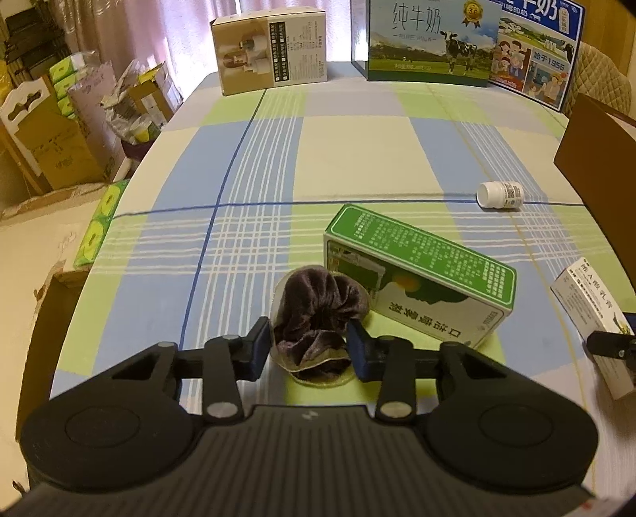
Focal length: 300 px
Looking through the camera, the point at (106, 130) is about 32.8 in away.
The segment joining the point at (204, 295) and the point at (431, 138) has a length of 12.3 in.
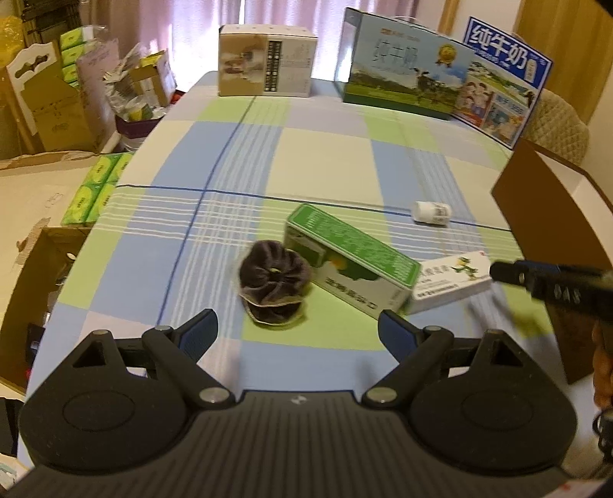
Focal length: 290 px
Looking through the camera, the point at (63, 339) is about 7.1 in away.
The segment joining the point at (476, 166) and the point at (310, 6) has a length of 47.9 in.
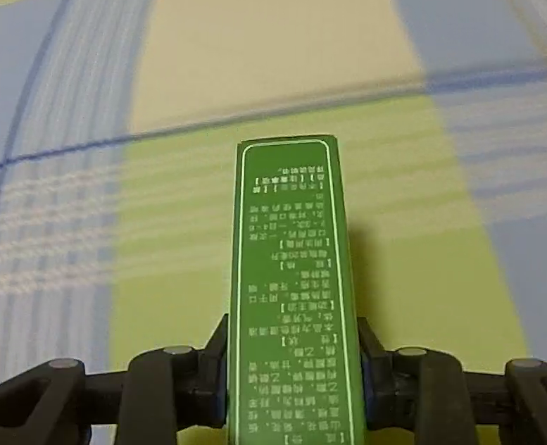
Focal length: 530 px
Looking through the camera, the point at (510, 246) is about 7.3 in away.
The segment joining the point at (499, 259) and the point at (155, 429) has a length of 5.9 in.
